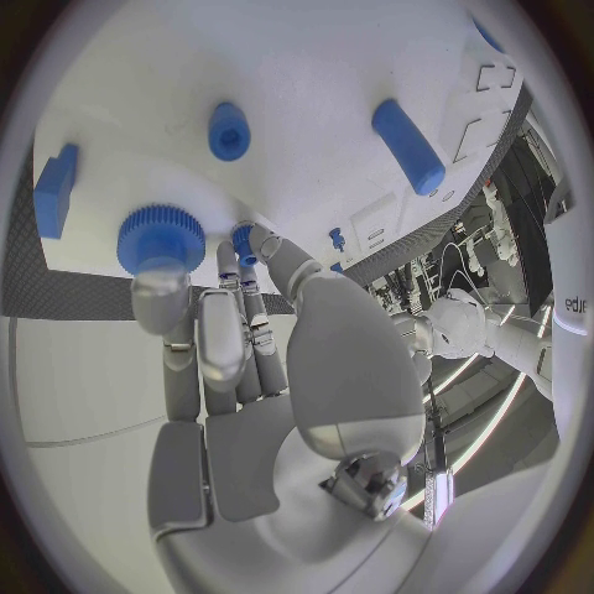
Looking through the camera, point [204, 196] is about 80 mm away.
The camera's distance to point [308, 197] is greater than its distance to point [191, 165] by 52 mm.
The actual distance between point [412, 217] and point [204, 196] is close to 244 mm.
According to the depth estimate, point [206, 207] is 87 mm from the camera.
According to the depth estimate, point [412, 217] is 184 mm from the camera.
